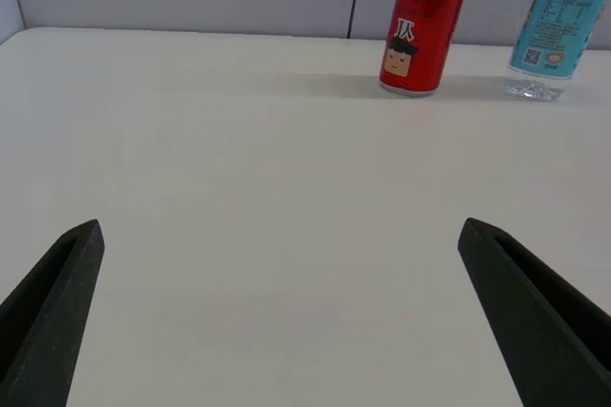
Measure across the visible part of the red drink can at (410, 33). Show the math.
True size ≈ 5.6 cm
Endpoints: (389, 29), (450, 43)
Size in the image = √((450 − 389)² + (43 − 29)²) = 63 px
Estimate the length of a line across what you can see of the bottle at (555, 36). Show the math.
True size ≈ 5.6 cm
Endpoints: (524, 24), (584, 48)
Size in the image = √((584 − 524)² + (48 − 24)²) = 65 px
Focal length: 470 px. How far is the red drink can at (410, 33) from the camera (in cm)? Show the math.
Depth = focal length × true size / size in the image = 470 × 5.6 / 63 = 41.8 cm
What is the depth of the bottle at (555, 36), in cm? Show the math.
Depth = focal length × true size / size in the image = 470 × 5.6 / 65 = 40.5 cm
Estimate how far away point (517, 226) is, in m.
0.30
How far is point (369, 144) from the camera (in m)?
0.38
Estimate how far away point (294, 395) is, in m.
0.20
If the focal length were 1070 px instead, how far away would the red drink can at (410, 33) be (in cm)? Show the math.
Depth = focal length × true size / size in the image = 1070 × 5.6 / 63 = 95.1 cm
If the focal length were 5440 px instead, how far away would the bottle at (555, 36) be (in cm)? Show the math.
Depth = focal length × true size / size in the image = 5440 × 5.6 / 65 = 468.7 cm
